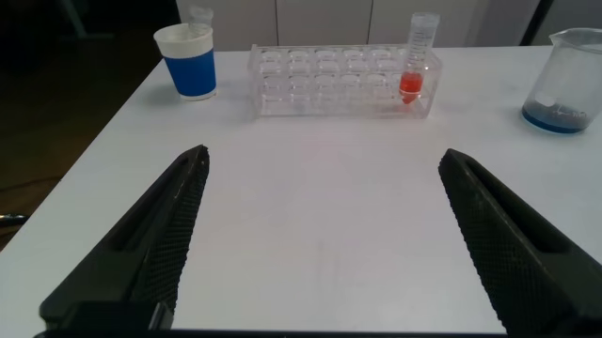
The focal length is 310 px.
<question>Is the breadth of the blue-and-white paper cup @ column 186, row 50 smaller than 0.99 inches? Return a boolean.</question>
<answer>False</answer>
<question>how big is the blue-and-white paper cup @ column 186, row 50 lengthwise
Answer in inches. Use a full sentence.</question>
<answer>At its longest, the blue-and-white paper cup @ column 186, row 50 measures roughly 4.3 inches.</answer>
